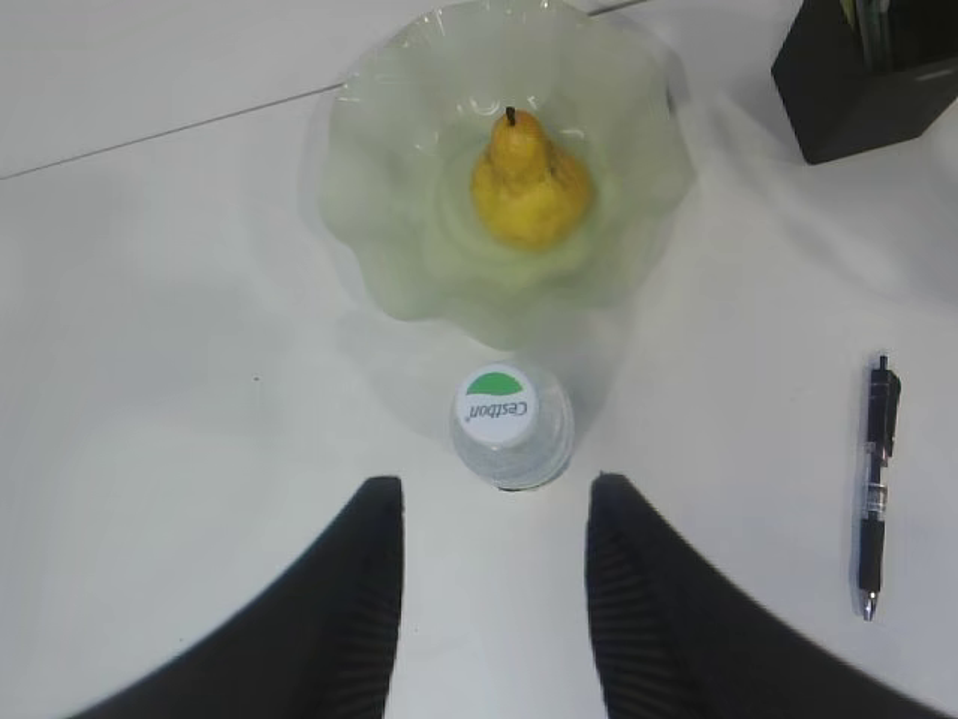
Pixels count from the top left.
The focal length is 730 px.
Cam view up-or-down from the gripper axis for the black pen holder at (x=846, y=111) = Up
jaw tip to the yellow pear distance = 317 mm
camera-to-black pen holder distance = 407 mm
measured fingertip distance to the bottle cap = 158 mm
